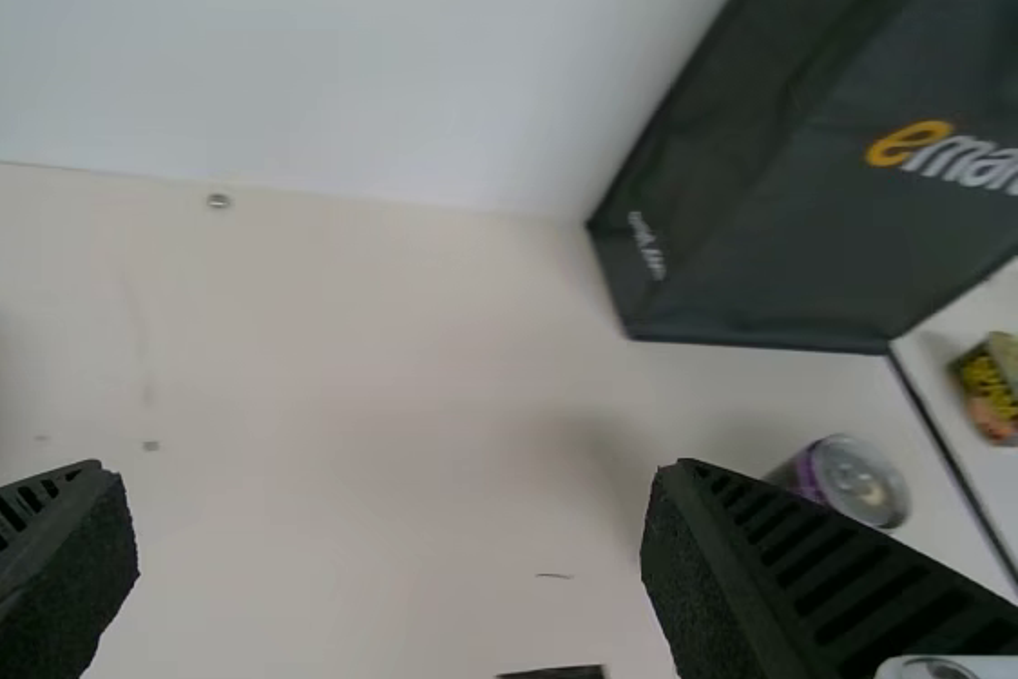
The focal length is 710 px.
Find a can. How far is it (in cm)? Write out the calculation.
Location: (852, 480)
Edges: (797, 453), (910, 503)
Apparent size = sqrt((910 - 797)^2 + (503 - 453)^2) = 124 px
True size ≈ 5.7 cm
Depth = focal length * true size / apparent size = 710 * 5.7 / 124 = 32.6 cm
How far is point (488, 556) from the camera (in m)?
0.435
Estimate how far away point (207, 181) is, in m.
0.522
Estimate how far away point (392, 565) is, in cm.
41.5
